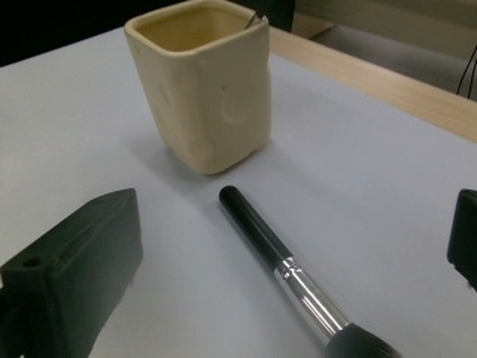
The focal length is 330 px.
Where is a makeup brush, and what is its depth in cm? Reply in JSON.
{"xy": [349, 342], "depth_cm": 15.5}
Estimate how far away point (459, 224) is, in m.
0.089
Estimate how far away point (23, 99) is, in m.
0.368
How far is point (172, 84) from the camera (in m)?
0.203
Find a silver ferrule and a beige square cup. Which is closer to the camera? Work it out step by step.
Silver ferrule: at (325, 318), depth ≈ 16.9 cm
Beige square cup: at (200, 55), depth ≈ 19.2 cm
Depths: 16.9 < 19.2
Closer: silver ferrule
